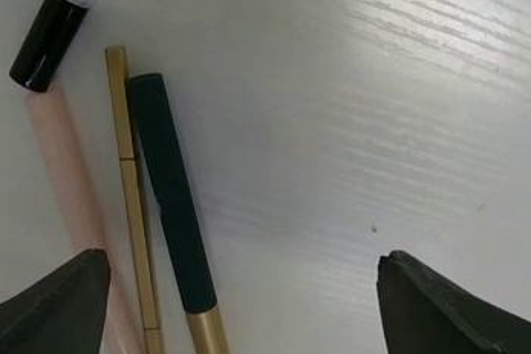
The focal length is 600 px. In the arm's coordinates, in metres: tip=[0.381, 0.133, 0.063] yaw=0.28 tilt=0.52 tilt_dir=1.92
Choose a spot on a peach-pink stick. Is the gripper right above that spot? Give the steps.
Peach-pink stick: at (49, 112)
Spot straight below the gripper: (251, 162)
Gap right in the image ≈ -0.072 m
Gap up in the image ≈ 0.020 m
Image right, in the arm's axes = (cos(yaw), sin(yaw)) = (cos(0.28), sin(0.28)) = (0.961, 0.276)
Image up, in the arm's axes = (-sin(yaw), cos(yaw)) = (-0.276, 0.961)
Move = gap right · image right + gap up · image up = -0.072 · (0.961, 0.276) + 0.020 · (-0.276, 0.961) = (-0.075, -0.001) m
Goal = tip + move = (0.381, 0.133) + (-0.075, -0.001) = (0.306, 0.132) m
Distance to move = √((-0.075)² + (-0.001)²) = 0.075 m
Lined up (within 0.02 m)? 0.075 ≥ 0.02, so no
